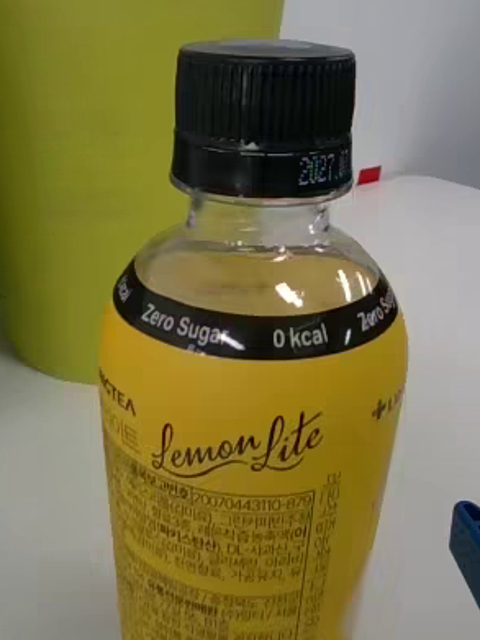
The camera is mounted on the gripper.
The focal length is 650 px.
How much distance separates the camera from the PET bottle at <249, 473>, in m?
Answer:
0.109 m
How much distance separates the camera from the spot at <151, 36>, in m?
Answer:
0.286 m
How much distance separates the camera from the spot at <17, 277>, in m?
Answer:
0.363 m
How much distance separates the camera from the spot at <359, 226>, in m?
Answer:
0.627 m
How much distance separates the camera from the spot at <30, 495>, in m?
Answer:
0.299 m
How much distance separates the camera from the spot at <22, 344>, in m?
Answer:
0.395 m
